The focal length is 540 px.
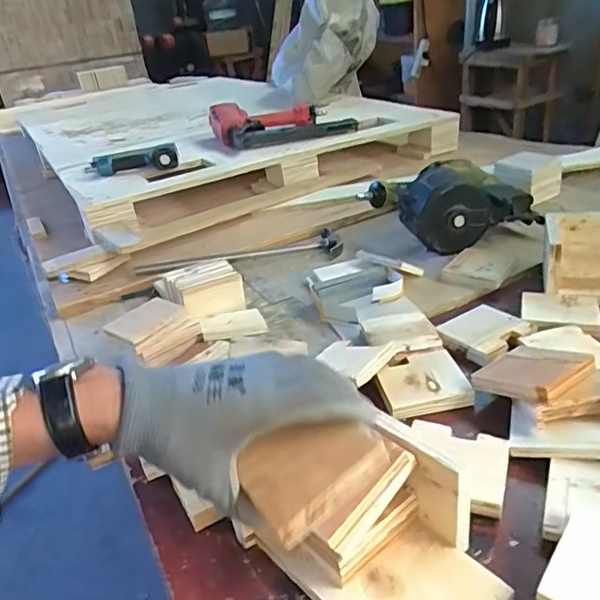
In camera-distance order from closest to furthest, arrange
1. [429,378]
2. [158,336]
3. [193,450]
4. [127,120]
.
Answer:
[193,450]
[429,378]
[158,336]
[127,120]

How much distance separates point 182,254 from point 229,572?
62.2 cm

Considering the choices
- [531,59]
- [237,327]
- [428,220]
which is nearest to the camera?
[237,327]

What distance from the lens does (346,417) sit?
0.358 metres

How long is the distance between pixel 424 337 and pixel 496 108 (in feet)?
7.398

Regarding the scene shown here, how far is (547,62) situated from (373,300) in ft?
6.942

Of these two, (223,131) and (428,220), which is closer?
(428,220)

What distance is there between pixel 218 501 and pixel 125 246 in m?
0.662

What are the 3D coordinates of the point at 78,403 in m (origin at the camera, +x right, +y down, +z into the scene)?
(-0.140, 0.065, 0.342)

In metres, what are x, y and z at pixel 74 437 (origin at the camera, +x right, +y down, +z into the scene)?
(-0.142, 0.087, 0.342)

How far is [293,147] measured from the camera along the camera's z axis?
1235 millimetres

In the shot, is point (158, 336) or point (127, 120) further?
point (127, 120)

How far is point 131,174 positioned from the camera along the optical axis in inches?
44.81

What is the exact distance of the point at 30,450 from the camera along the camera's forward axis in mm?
330

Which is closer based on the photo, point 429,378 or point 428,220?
point 429,378

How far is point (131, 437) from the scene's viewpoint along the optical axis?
339 millimetres

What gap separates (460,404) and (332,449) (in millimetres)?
267

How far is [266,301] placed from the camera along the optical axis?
0.843m

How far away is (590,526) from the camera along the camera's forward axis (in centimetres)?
40.7

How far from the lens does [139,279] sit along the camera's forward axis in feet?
2.946

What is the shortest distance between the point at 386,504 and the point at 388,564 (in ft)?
0.161

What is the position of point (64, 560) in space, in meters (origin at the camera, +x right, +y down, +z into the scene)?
(-0.513, 0.568, 1.179)

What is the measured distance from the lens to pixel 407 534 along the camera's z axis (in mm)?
435
